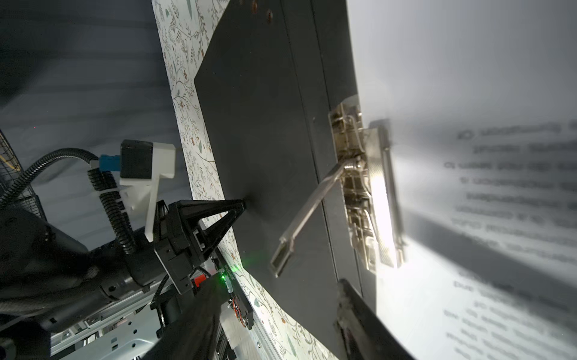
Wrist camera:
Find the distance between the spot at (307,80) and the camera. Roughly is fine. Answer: 12 centimetres, roughly.
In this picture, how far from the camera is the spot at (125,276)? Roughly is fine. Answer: Close to 20 centimetres.
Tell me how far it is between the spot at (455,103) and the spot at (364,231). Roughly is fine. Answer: About 7 centimetres apart.
